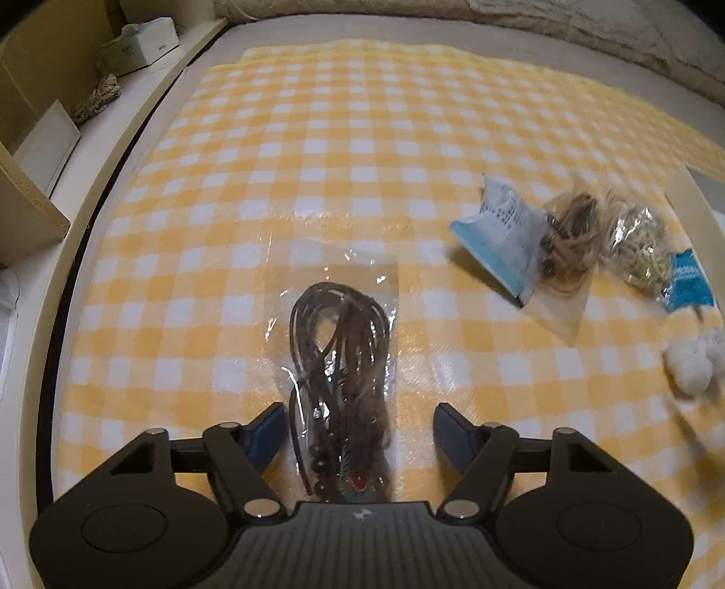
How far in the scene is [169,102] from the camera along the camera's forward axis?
0.981 feet

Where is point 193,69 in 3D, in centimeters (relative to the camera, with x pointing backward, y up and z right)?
(-34.0, 38.7, -24.8)

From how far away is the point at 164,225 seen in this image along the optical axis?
0.209 metres

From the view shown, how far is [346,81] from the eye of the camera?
305 mm

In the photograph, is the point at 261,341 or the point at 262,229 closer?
the point at 261,341

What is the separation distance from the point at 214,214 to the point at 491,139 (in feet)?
0.843

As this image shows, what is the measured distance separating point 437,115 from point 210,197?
228mm

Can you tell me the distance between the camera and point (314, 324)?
168mm

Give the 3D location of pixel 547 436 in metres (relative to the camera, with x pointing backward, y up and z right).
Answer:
(-0.154, -0.056, 0.099)

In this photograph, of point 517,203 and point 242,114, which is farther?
point 242,114

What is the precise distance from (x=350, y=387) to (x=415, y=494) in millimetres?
60

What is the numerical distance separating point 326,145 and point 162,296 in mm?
175

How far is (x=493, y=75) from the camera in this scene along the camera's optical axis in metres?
0.333

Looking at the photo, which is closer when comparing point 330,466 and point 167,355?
point 330,466

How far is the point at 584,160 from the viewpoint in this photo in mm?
266

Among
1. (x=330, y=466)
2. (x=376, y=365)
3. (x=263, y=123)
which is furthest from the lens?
(x=263, y=123)

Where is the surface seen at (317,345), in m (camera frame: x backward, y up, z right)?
(-0.162, -0.007, -0.021)

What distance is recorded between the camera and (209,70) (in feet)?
1.083

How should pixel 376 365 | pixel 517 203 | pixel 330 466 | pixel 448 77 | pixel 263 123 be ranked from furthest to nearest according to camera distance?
pixel 448 77, pixel 263 123, pixel 517 203, pixel 376 365, pixel 330 466

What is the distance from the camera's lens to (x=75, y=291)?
0.624 ft

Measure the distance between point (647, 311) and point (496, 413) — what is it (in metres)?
0.166

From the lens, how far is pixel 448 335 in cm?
17.9

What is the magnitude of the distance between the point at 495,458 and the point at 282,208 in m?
0.200
